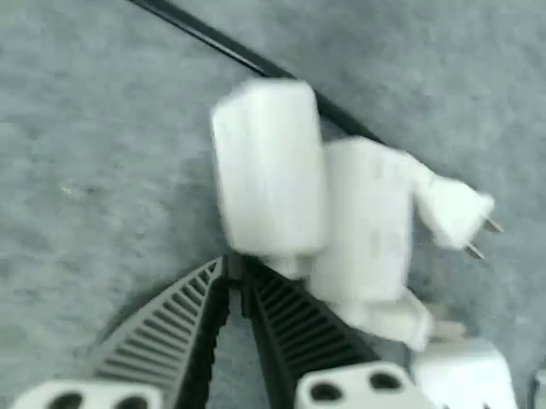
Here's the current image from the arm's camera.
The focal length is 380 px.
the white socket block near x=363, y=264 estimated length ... 5 centimetres
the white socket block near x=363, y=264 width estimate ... 3 centimetres
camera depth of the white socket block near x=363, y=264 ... 12 centimetres
